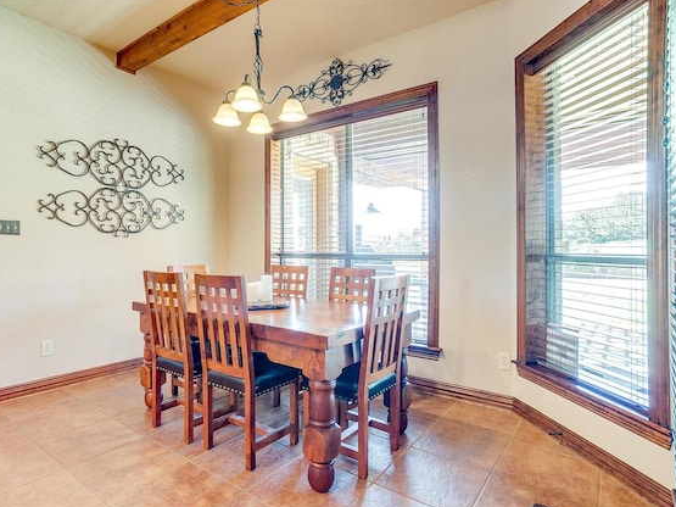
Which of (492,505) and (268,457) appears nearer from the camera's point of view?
(492,505)

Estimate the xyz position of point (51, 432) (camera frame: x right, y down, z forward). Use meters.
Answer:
(-1.71, 1.07, 2.26)

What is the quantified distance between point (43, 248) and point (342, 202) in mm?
2444

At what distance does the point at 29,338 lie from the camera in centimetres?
286

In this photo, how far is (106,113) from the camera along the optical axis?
3314mm

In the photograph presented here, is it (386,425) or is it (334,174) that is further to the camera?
(334,174)

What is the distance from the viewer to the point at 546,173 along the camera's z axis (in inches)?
101

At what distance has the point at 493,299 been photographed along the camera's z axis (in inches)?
110

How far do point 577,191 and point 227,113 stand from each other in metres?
2.13

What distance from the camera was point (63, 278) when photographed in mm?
3052

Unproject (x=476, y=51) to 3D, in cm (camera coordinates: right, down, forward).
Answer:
(98, -143, 286)

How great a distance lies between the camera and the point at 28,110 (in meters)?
2.85

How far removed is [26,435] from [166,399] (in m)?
0.81

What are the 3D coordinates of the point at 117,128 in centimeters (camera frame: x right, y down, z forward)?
(-194, -110, 339)

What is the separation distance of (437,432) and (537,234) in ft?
4.54

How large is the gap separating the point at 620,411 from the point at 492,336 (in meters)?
0.91

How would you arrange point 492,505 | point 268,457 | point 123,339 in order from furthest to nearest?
point 123,339 → point 268,457 → point 492,505

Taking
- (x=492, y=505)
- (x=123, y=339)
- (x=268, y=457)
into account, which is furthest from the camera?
(x=123, y=339)

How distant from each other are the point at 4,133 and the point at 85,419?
210cm

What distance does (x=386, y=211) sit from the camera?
3.38 m

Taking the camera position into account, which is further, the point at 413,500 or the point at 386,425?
the point at 386,425

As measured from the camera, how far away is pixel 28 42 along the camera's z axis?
2870 mm

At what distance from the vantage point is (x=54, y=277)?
2996 millimetres
